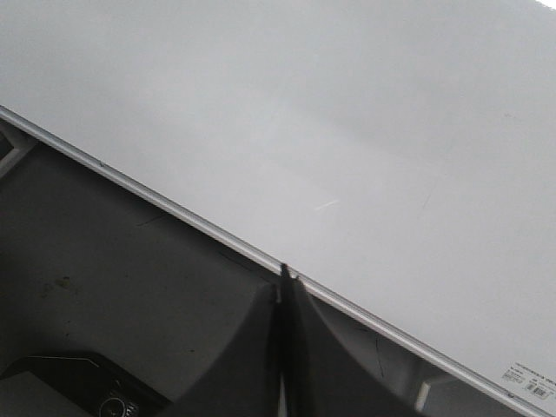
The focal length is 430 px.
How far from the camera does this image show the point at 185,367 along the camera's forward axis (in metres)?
1.09

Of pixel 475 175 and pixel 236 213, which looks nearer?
pixel 475 175

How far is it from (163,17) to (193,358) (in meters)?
0.90

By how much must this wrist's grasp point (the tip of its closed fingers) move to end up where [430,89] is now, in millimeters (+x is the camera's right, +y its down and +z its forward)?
(123, -120, 233)

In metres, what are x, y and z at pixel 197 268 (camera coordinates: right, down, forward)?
(-0.219, 0.196, 1.208)

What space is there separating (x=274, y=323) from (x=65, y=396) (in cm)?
94.4

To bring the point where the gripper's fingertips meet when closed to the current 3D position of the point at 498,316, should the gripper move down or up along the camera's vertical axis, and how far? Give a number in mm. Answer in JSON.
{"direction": "down", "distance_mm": 80}

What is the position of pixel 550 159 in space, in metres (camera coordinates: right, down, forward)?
(0.215, -0.031, 0.337)

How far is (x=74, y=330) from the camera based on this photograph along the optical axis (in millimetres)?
1110

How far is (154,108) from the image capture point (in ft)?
1.53

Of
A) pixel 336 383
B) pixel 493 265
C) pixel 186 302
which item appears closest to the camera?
pixel 336 383

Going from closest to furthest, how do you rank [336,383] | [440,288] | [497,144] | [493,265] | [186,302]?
[336,383]
[497,144]
[493,265]
[440,288]
[186,302]

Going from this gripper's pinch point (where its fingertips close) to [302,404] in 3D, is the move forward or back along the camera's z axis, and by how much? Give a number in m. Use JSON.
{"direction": "back", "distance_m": 0.054}

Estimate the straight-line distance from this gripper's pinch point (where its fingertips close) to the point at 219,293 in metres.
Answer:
1.10

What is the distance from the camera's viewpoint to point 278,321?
0.299 ft

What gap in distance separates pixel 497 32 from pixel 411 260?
0.21 metres

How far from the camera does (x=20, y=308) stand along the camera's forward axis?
3.689 ft

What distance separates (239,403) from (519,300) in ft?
1.34

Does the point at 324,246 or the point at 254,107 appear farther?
the point at 324,246

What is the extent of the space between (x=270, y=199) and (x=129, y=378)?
2.585 feet

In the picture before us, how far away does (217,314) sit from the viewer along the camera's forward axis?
3.785ft

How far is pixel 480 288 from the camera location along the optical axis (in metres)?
0.41

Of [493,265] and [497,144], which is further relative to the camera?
[493,265]

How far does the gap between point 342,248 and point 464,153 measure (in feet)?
0.50

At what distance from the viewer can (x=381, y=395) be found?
0.07m

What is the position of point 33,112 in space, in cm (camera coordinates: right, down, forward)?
(-30.2, -10.8, 53.9)

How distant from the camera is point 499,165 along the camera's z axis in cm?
35.3
